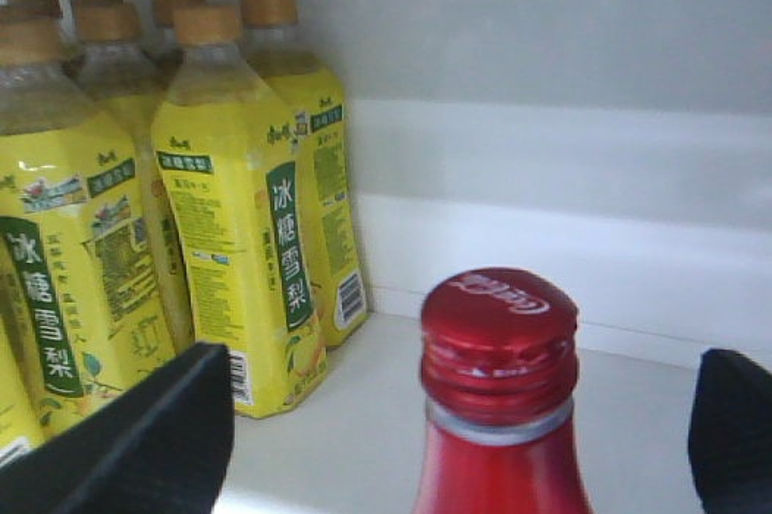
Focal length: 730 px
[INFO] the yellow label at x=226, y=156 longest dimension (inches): 6.5
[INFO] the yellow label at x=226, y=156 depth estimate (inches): 13.3
